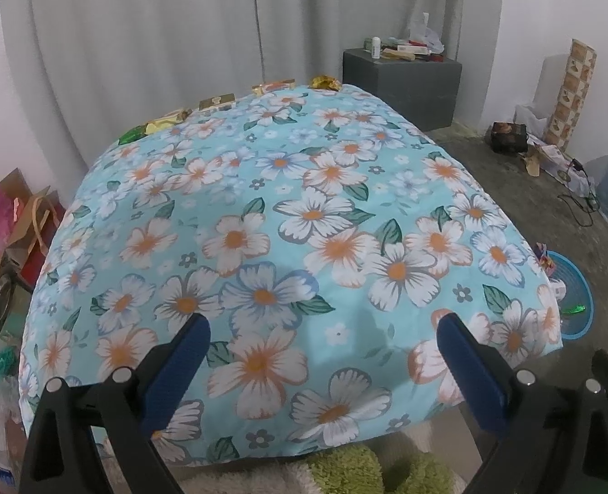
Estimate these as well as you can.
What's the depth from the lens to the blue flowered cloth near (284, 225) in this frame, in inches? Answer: 10.0 in
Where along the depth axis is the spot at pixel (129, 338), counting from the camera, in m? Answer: 0.190 m
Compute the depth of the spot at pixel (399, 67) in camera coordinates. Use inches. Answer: 38.5 in
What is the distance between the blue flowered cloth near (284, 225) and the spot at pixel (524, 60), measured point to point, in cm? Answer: 180.0 cm
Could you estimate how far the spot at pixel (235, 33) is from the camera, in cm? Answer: 84.7 cm
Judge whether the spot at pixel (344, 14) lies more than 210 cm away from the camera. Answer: nope
